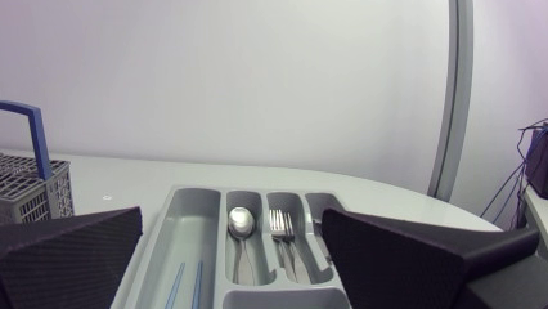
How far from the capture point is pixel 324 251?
418mm

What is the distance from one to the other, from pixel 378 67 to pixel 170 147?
65.3cm

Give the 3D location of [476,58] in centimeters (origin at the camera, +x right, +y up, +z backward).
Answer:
(76.5, 33.4, -85.2)

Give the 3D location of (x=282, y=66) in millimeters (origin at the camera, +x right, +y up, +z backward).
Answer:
(26, 238, -770)

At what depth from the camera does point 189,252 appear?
38.6 cm

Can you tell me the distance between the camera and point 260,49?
0.748 meters

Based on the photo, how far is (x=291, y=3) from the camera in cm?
72.2

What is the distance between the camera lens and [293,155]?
84.6 centimetres

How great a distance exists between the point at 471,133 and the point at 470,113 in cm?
7.5

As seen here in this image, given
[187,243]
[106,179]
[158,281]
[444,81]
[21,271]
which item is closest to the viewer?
[21,271]

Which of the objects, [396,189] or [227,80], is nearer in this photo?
[396,189]

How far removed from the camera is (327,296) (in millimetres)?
282

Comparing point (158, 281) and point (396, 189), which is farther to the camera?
point (396, 189)

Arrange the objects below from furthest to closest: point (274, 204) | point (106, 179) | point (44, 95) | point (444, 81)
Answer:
point (444, 81)
point (44, 95)
point (106, 179)
point (274, 204)

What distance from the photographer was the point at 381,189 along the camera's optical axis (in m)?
0.700

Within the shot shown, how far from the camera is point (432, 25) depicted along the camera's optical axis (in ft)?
2.607

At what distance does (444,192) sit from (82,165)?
94.5 centimetres

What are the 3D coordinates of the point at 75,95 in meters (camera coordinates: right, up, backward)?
(-0.574, 0.168, -0.697)

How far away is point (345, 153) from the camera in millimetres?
870

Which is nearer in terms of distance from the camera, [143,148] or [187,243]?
[187,243]

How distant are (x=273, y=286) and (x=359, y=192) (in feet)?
1.475

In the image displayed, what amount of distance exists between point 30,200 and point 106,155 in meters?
0.570

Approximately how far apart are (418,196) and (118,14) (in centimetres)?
92.6
